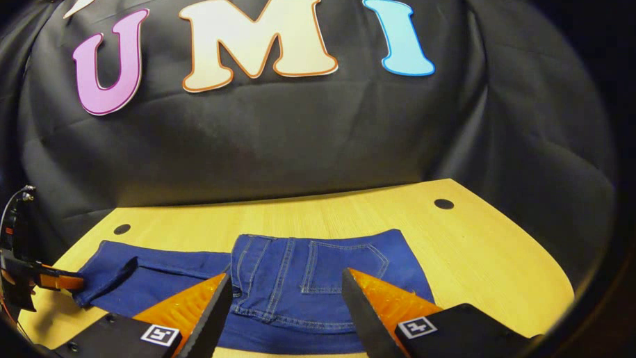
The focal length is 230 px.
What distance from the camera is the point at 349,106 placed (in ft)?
1.71

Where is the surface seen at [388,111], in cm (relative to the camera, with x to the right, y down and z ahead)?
(19.1, -19.9, 54.3)

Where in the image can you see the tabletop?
(443,203)

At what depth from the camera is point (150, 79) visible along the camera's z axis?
37.2 cm

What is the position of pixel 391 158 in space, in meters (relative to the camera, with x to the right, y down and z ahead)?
(0.211, -0.064, 0.605)

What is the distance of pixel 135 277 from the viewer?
0.26m

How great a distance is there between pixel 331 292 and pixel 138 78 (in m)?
0.65

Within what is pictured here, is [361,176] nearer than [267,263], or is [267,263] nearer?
[267,263]

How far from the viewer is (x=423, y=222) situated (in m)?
0.47

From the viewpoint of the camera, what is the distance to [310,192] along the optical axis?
60.6 centimetres

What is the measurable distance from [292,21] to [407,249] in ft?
2.01

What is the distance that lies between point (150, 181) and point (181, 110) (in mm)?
251

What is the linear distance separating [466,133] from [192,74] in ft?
2.84

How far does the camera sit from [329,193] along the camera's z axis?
0.62m

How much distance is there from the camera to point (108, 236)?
377 millimetres

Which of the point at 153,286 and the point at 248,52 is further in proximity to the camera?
the point at 248,52

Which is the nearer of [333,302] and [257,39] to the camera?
[333,302]

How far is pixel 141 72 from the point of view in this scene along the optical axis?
35.2 cm

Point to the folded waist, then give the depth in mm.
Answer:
(318, 266), 313 mm

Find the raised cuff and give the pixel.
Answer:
(106, 276)
